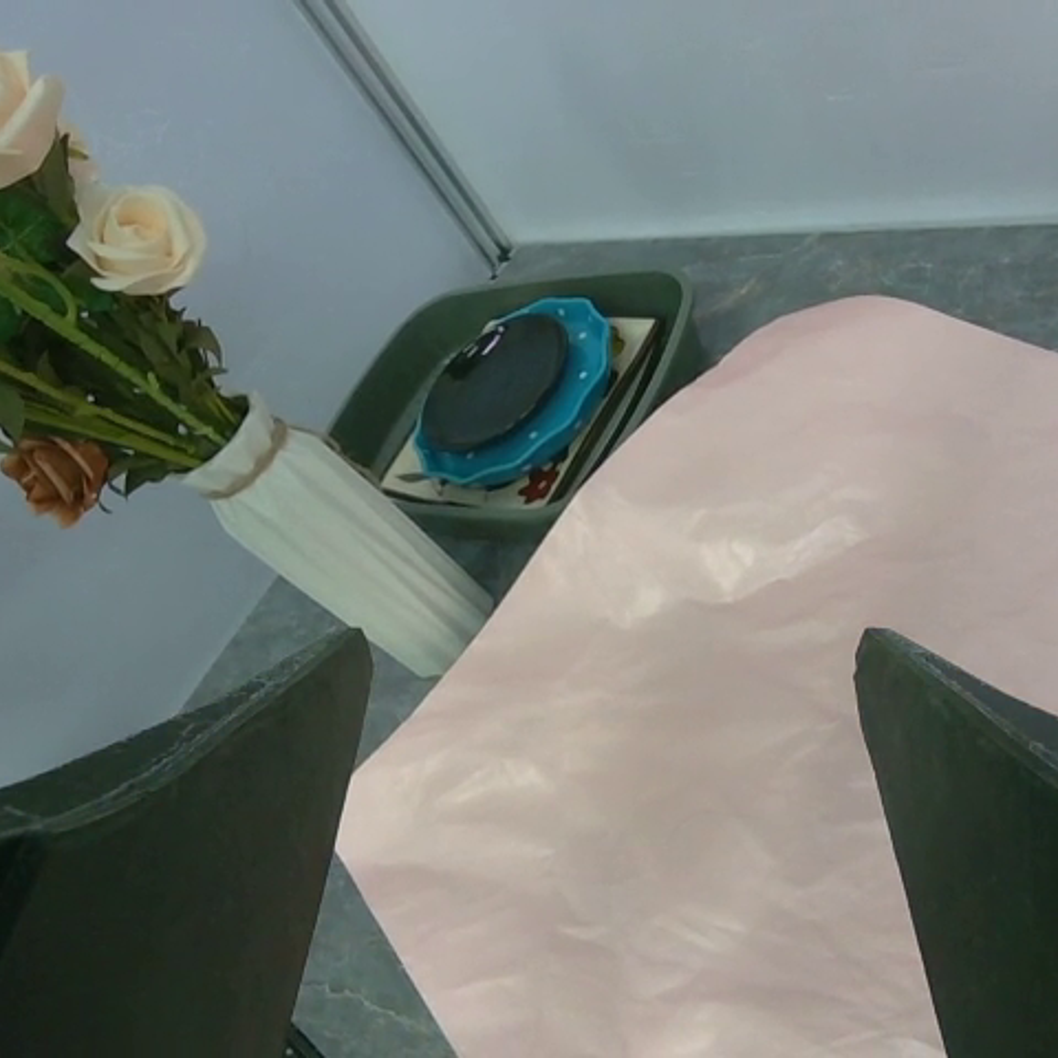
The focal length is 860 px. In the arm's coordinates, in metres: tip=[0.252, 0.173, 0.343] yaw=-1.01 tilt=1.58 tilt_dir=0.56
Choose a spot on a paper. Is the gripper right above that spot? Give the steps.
Paper: at (618, 849)
Going straight down, the gripper lands at: (962, 1020)
Error right in the image ~ -0.165 m
Error up in the image ~ 0.104 m
Image right, in the arm's axes = (cos(yaw), sin(yaw)) = (cos(-1.01), sin(-1.01)) = (0.532, -0.847)
Image up, in the arm's axes = (-sin(yaw), cos(yaw)) = (0.847, 0.532)
Move = error right * image right + error up * image up = -0.165 * (0.532, -0.847) + 0.104 * (0.847, 0.532) = (0.000, 0.195) m
New position = tip + move = (0.252, 0.173) + (0.000, 0.195) = (0.252, 0.368) m
Length of the move = sqrt(0.000**2 + 0.195**2) = 0.195 m
Lined up (within 0.02 m)? 0.195 >= 0.02, so no
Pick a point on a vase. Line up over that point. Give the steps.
Vase: at (300, 508)
Going straight down, the gripper lands at: (962, 1020)
Error right in the image ~ -0.281 m
Error up in the image ~ 0.266 m
Image right, in the arm's axes = (cos(yaw), sin(yaw)) = (cos(-1.01), sin(-1.01)) = (0.532, -0.847)
Image up, in the arm's axes = (-sin(yaw), cos(yaw)) = (0.847, 0.532)
Move = error right * image right + error up * image up = -0.281 * (0.532, -0.847) + 0.266 * (0.847, 0.532) = (0.076, 0.380) m
New position = tip + move = (0.252, 0.173) + (0.076, 0.380) = (0.328, 0.553) m
Length of the move = sqrt(0.076**2 + 0.380**2) = 0.388 m
Lined up to begin with (within 0.02 m)? 0.388 >= 0.02, so no
